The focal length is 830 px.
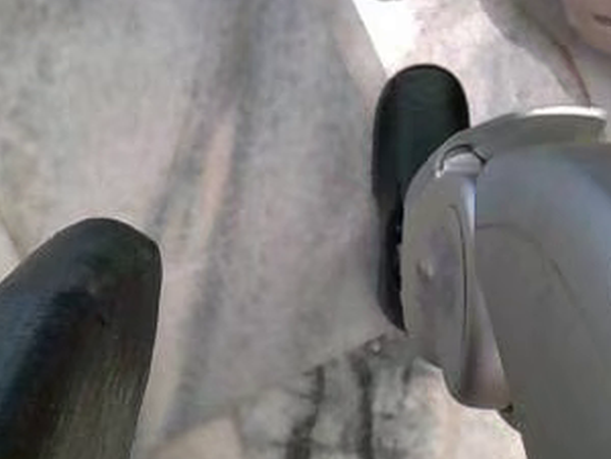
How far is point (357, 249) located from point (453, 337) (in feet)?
1.126

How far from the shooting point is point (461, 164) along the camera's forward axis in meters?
0.286

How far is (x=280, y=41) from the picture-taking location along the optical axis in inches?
23.98

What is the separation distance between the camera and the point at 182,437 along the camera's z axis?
64.7cm

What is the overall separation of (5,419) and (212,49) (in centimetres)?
57.2

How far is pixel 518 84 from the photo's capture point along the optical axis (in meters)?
0.601

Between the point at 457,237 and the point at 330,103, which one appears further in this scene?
the point at 330,103

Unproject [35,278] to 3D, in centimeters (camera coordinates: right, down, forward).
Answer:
(-2.6, 0.5, 8.0)

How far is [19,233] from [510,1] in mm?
408

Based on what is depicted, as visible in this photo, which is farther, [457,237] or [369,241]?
[369,241]

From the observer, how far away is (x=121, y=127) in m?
0.624

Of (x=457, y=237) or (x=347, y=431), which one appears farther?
(x=347, y=431)

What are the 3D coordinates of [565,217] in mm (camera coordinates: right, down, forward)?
(56, -3, 176)

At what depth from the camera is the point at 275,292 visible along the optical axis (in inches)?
24.77

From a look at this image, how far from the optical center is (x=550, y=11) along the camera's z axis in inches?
23.30

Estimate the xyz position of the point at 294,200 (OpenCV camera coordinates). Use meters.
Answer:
(-0.008, -0.021, 0.622)

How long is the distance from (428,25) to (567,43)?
0.335ft

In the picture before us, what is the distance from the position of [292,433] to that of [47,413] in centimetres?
59.3

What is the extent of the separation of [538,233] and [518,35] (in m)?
0.438

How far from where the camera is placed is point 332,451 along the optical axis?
0.641 m

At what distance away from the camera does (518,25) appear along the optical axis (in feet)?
1.953
